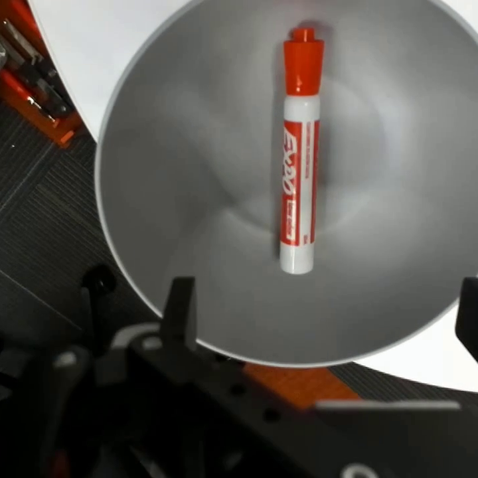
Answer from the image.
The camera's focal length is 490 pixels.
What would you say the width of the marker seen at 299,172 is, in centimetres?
1.6 centimetres
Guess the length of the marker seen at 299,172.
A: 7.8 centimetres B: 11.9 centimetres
B
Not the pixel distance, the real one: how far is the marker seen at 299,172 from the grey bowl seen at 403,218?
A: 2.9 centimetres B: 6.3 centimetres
B
